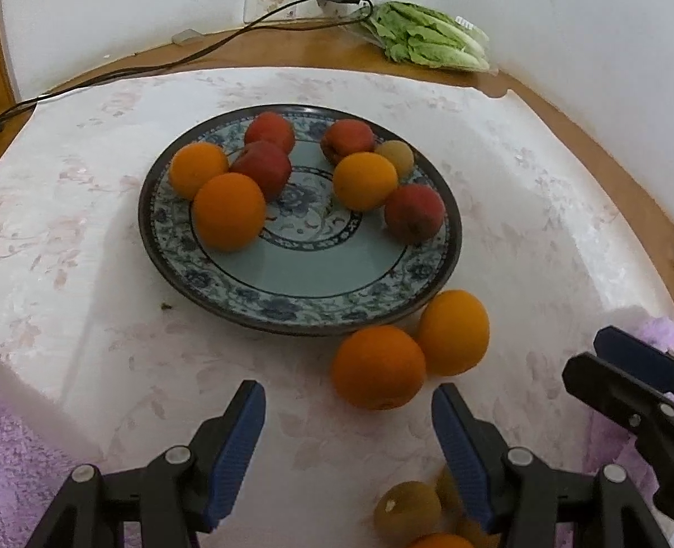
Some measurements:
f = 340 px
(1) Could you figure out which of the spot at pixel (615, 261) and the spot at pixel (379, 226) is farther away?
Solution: spot at pixel (615, 261)
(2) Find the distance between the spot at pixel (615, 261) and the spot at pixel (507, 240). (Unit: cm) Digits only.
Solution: 13.7
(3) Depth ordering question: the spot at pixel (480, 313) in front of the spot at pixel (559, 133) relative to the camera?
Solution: yes
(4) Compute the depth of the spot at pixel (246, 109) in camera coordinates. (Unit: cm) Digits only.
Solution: 21.2
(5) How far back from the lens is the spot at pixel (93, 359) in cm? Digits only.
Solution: 12.1
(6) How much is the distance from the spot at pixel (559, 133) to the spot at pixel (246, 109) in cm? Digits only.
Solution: 44.8
